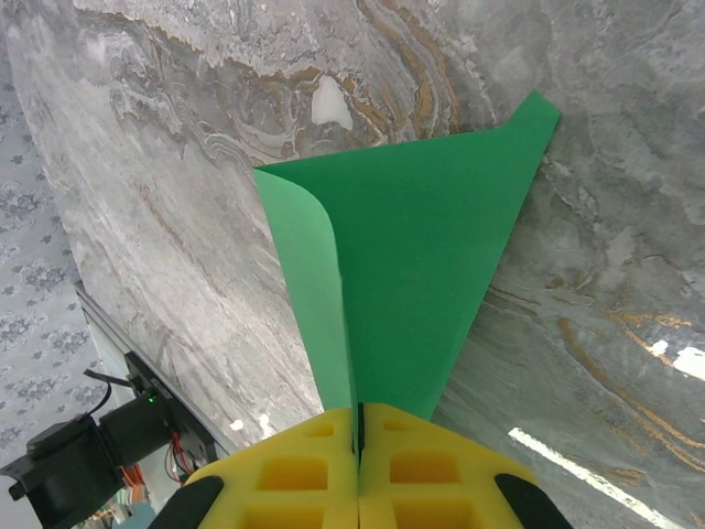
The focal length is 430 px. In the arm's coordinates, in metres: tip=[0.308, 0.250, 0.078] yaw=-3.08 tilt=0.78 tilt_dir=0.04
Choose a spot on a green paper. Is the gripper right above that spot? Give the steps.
Green paper: at (390, 234)
Going straight down, the gripper lands at: (445, 359)
Error right in the picture ≈ -0.009 m
Error up in the picture ≈ 0.037 m
Picture right, in the arm's axes = (cos(yaw), sin(yaw)) = (cos(-3.08), sin(-3.08)) = (-0.998, -0.062)
Picture up, in the arm's axes = (-sin(yaw), cos(yaw)) = (0.062, -0.998)
Move = error right · picture right + error up · picture up = -0.009 · (-0.998, -0.062) + 0.037 · (0.062, -0.998) = (0.011, -0.036) m
Goal = tip + move = (0.308, 0.250) + (0.011, -0.036) = (0.319, 0.214) m
Length of the move = √(0.011² + (-0.036)²) = 0.038 m
Lined up (within 0.02 m)? 0.038 ≥ 0.02, so no
